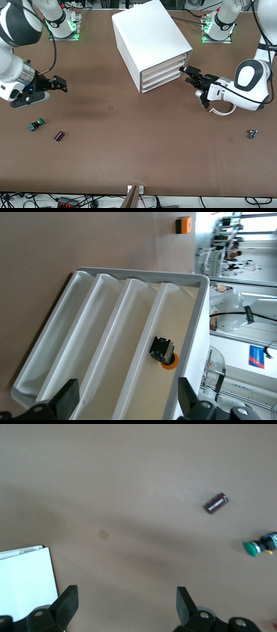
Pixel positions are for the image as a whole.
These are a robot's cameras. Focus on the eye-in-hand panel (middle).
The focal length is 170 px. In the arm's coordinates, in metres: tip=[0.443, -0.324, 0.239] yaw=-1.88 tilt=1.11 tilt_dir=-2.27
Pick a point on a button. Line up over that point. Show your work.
Button: at (163, 351)
Going straight down, the gripper lands at: (0, 328)
Error right in the picture: about 0.116 m
Error up in the picture: about -0.043 m
Picture right, in the arm's axes = (cos(yaw), sin(yaw)) = (cos(-1.88), sin(-1.88)) = (-0.304, -0.953)
Picture up, in the arm's axes = (-sin(yaw), cos(yaw)) = (0.953, -0.304)
Move = error right * picture right + error up * picture up = 0.116 * (-0.304, -0.953) + (-0.043) * (0.953, -0.304) = (-0.076, -0.097) m
Goal = tip + move = (0.443, -0.324) + (-0.076, -0.097) = (0.367, -0.421) m
Length of the move = sqrt((-0.076)^2 + (-0.097)^2) = 0.123 m
Already lined up (within 0.02 m)? 0.123 >= 0.02, so no
